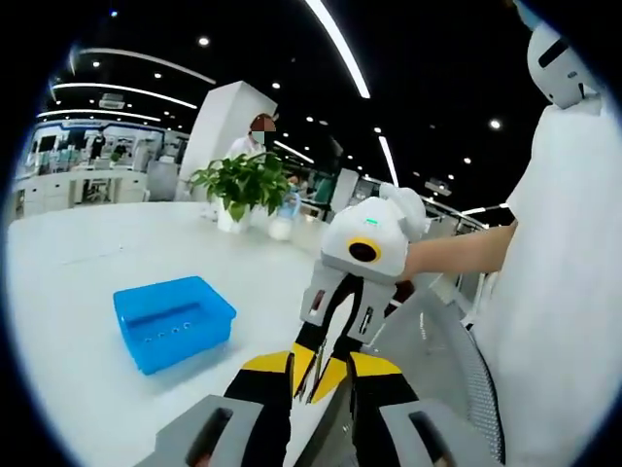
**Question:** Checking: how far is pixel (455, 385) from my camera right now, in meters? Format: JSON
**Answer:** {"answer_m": 0.151}

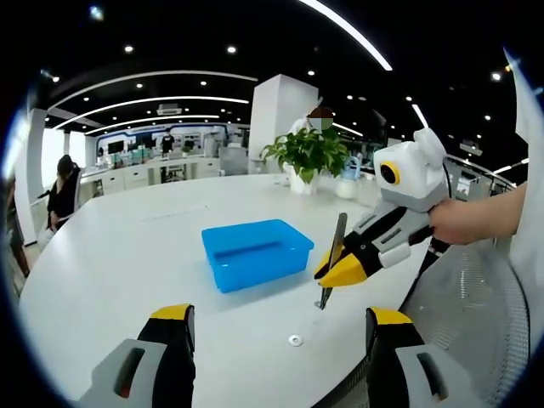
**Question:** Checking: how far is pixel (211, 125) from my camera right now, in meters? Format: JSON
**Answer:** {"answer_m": 4.177}

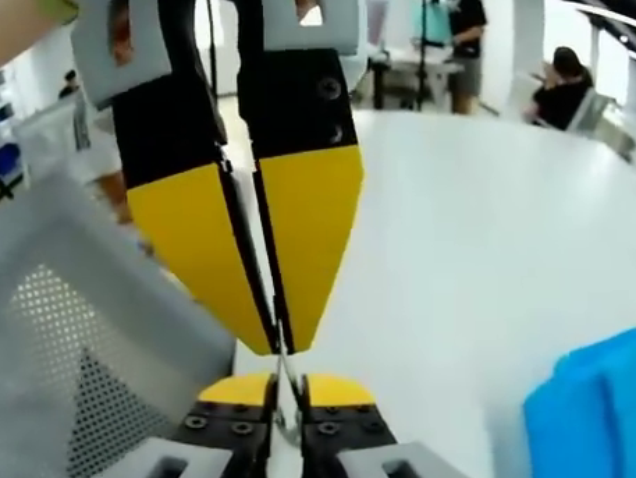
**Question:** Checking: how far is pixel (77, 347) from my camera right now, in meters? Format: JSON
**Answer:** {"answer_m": 0.104}

